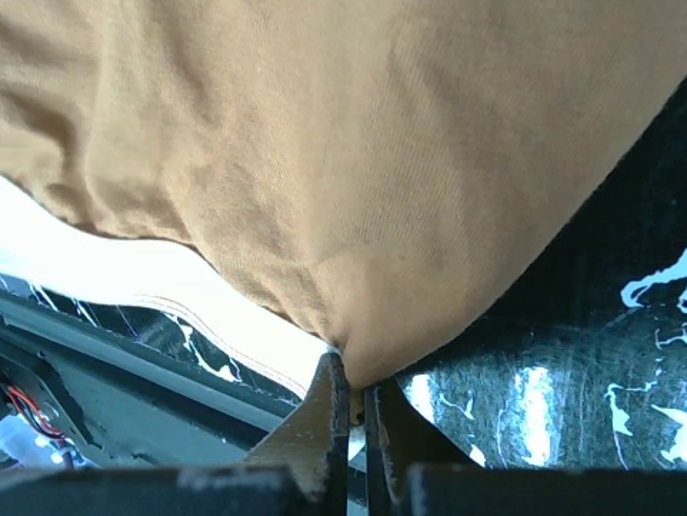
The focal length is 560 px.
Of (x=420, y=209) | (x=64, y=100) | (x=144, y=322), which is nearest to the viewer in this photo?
(x=420, y=209)

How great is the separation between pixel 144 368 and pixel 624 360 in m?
0.22

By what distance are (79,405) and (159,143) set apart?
0.27 meters

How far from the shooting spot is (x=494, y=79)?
8.9cm

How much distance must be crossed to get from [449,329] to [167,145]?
0.08 metres

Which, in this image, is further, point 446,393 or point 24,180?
point 24,180

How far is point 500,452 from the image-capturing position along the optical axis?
0.14 m

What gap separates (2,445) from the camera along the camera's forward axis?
602mm

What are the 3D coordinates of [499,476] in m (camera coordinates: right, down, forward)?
(0.010, 0.013, 0.033)

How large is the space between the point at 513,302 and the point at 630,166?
0.04m

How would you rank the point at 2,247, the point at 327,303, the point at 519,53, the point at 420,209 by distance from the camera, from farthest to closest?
the point at 2,247, the point at 327,303, the point at 420,209, the point at 519,53

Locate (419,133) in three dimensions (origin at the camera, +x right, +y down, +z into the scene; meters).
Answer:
(0.013, -0.022, 0.099)

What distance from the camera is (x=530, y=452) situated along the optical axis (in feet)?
0.43

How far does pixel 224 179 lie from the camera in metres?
0.14

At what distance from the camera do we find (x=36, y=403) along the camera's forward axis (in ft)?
1.23

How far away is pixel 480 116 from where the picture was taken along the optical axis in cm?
9.3

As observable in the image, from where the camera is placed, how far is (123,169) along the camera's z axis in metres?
0.15

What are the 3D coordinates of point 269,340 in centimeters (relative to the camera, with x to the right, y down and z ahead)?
(-2.1, 2.4, 16.1)

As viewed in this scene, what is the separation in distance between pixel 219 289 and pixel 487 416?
0.08 meters

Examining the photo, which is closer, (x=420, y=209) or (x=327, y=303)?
(x=420, y=209)

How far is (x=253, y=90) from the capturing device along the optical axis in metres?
0.12

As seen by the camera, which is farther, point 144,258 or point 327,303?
point 144,258

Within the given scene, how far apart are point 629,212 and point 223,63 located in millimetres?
84
